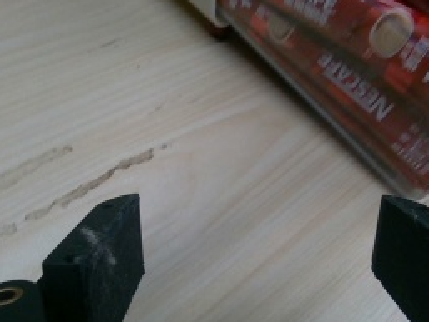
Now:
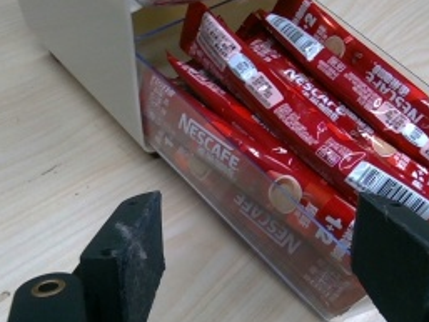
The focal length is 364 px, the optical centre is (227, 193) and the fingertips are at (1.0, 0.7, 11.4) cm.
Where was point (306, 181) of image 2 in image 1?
[419, 15]
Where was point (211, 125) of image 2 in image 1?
out of view
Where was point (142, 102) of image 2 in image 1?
out of view
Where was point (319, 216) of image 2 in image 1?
out of view
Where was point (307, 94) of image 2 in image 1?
out of view
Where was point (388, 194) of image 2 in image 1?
out of view
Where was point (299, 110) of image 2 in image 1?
out of view
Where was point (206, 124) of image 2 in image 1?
out of view
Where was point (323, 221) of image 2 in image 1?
out of view
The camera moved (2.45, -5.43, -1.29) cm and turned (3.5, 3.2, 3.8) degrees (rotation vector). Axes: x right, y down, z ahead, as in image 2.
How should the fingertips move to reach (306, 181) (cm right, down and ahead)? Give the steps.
Match in image 1: (419, 15)
Lens distortion: small
Without the rotation = (419, 15) rotated by (-3.5, -3.2, -3.8) degrees = (378, 35)
Parallax in y = 35 - 181 = -146 px
Pixels from centre = 35 - 193 = -158 px
Depth = (focal length · move down - pixels from centre · move ahead) / parallax = (364 · (-5.43) - (-158) · (-1.29)) / (-146) = (-1976.52 - 203.82) / (-146) = -2180.34 / (-146) = 14.9 cm
Right of the camera = (x - centre x) · depth / focal length = (306 - 227) · 14.9 / 364 = 3.2 cm
Down from the camera = (y - centre y) · depth / focal length = (181 - 193) · 14.9 / 364 = -0.5 cm
From the fingertips = (right, down, depth) - fingertips = (3.2, -0.5, 14.9) - (1.0, 0.7, 11.4) = (2.2, -1.2, 3.5) cm
Between the fingers? no
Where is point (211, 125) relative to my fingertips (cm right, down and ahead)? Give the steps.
Match in image 1: out of view, so can't triangulate
Estimated depth ≈ 16.3 cm
Right of the camera = (x - centre x) · depth / focal length = (211 - 227) · 16.3 / 364 = -0.7 cm
Down from the camera = (y - centre y) · depth / focal length = (125 - 193) · 16.3 / 364 = -3.0 cm
From the fingertips = (right, down, depth) - fingertips = (-0.7, -3.0, 16.3) - (1.0, 0.7, 11.4) = (-1.7, -3.7, 4.9) cm
Between the fingers? no
